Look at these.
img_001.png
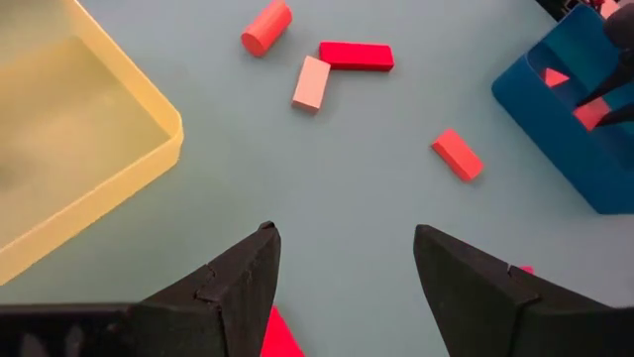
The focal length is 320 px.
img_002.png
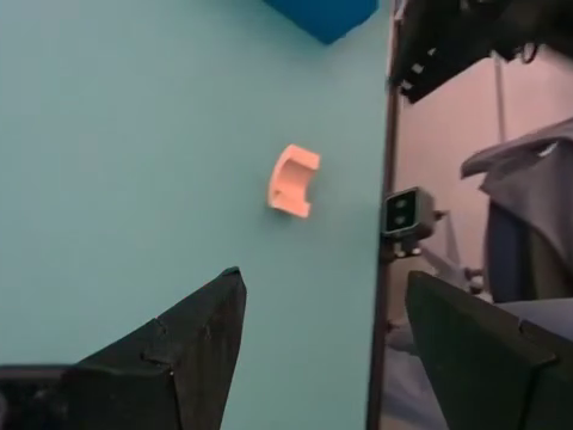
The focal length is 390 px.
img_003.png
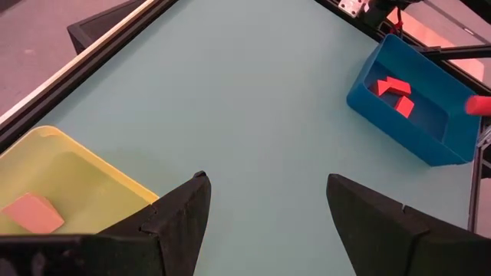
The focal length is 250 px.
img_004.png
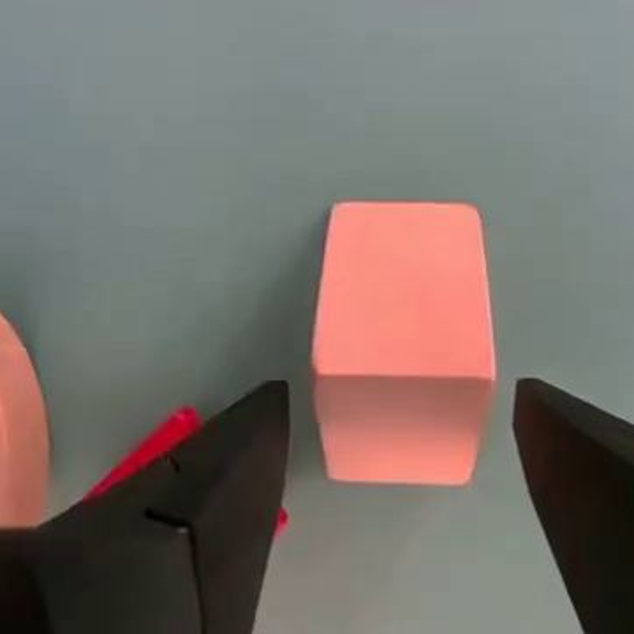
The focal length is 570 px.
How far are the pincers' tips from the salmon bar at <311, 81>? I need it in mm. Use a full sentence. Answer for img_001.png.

The straight-line distance between the gripper tips and the salmon bar at <311, 81> is 272 millimetres.

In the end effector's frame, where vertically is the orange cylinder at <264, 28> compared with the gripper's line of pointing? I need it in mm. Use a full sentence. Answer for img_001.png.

The up/down move of the end effector in its own frame that lines it up with the orange cylinder at <264, 28> is 93 millimetres up.

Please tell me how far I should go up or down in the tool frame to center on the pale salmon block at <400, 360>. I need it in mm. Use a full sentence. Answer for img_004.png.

The end-effector-frame vertical offset from the gripper line to the pale salmon block at <400, 360> comes out to 19 millimetres up.

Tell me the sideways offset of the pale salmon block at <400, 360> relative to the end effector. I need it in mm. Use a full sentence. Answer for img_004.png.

Measured left/right from the fingertips, the pale salmon block at <400, 360> sits 5 millimetres left.

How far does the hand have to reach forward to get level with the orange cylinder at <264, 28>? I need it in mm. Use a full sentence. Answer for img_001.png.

Looking down the gripper's axis, the fingertips are behind the orange cylinder at <264, 28> by 278 millimetres.

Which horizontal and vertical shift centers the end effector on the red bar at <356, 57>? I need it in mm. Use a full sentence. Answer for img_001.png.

Pointing the fingers straight at the red bar at <356, 57> calls for a shift of 31 millimetres right and 64 millimetres up.

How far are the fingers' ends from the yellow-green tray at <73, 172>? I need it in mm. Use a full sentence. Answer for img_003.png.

The separation between the fingertips and the yellow-green tray at <73, 172> measures 337 millimetres.

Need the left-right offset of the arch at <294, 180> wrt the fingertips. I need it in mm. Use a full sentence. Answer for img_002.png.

The off-center distance of the arch at <294, 180> from the gripper centerline is 9 millimetres left.

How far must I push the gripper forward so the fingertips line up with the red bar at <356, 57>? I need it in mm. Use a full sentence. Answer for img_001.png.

Projected onto the approach axis, the distance from the fingertips to the red bar at <356, 57> comes to 305 millimetres.

